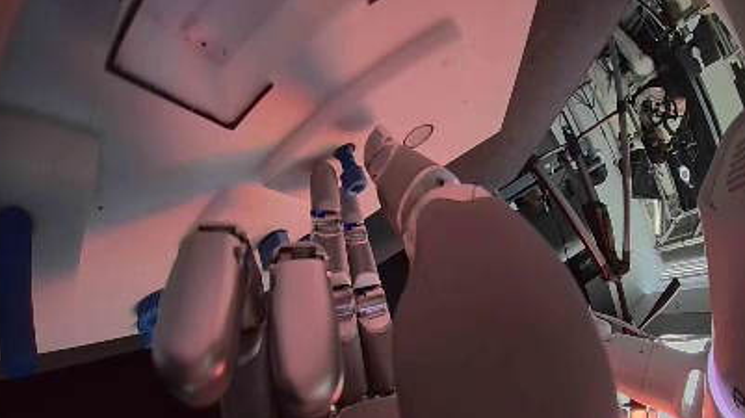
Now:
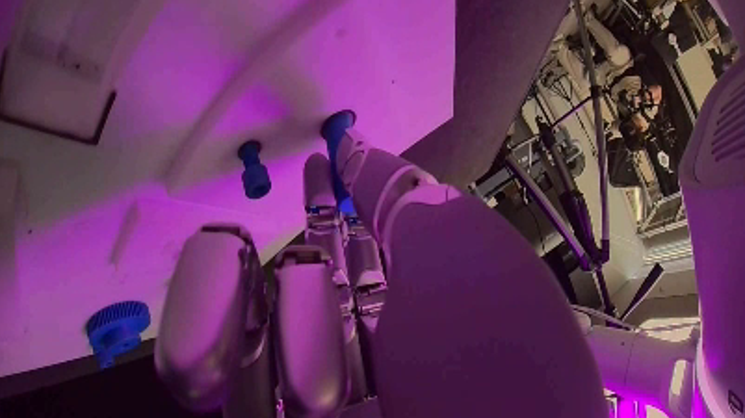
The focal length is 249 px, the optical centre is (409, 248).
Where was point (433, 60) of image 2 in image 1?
[497, 85]
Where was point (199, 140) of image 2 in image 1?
[304, 138]
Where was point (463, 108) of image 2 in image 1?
[508, 123]
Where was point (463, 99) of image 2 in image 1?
[509, 116]
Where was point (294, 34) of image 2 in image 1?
[409, 59]
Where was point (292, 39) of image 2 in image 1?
[406, 63]
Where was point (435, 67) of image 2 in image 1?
[497, 90]
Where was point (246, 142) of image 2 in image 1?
[344, 144]
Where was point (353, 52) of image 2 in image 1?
[445, 77]
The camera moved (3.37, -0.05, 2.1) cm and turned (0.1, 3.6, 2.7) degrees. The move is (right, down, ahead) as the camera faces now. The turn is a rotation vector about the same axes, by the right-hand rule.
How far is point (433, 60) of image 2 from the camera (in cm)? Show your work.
Match in image 1: (497, 85)
Lens distortion: too large to triangulate
Depth ~ 14.3 cm
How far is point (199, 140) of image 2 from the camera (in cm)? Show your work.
Match in image 1: (304, 138)
Lens distortion: too large to triangulate
Depth ~ 8.1 cm
